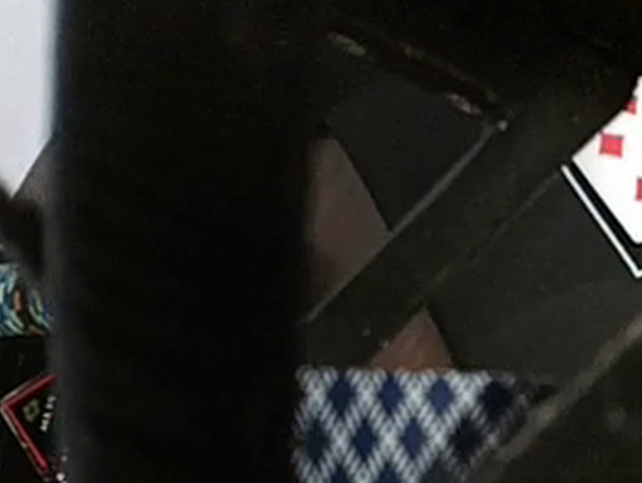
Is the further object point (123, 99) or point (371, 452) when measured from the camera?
point (371, 452)

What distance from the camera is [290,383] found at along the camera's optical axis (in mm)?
31

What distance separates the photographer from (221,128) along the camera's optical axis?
0.029 m

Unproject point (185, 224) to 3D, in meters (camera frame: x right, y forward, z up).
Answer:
(-0.005, 0.030, 0.001)

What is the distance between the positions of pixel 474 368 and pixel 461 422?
0.818 feet

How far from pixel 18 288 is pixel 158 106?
16.32 inches

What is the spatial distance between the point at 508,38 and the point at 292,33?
9.2cm

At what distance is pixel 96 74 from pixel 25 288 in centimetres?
40.9

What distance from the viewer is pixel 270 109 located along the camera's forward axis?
29 millimetres

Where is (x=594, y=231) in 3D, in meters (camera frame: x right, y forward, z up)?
(0.101, 0.296, 0.005)

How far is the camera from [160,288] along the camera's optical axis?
30 mm

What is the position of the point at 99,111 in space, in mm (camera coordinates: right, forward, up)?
(-8, 29, 5)

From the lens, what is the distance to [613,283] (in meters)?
0.284

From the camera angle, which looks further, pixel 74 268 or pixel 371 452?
pixel 371 452

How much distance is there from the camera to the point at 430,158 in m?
0.346

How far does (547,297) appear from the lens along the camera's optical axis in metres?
0.293

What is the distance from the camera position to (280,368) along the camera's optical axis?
3.1 cm

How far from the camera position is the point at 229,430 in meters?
0.031

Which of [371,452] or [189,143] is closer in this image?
[189,143]
